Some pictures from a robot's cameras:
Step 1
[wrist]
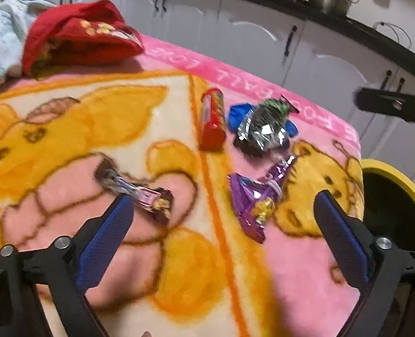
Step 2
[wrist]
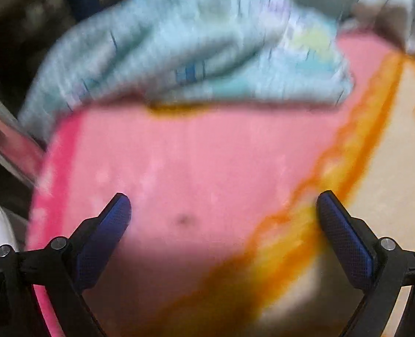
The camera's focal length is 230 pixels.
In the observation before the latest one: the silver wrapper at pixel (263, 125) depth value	9.4 inches
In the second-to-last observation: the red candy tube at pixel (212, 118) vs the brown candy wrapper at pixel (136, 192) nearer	the brown candy wrapper
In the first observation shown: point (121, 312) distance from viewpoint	4.8 inches
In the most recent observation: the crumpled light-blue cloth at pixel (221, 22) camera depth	4.8 inches
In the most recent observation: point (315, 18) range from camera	6.5 inches
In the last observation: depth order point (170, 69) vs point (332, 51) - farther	point (332, 51)
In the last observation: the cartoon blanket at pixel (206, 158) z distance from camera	4.9 inches
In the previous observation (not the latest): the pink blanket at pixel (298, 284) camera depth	6.1 inches
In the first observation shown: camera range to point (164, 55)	16.8 inches
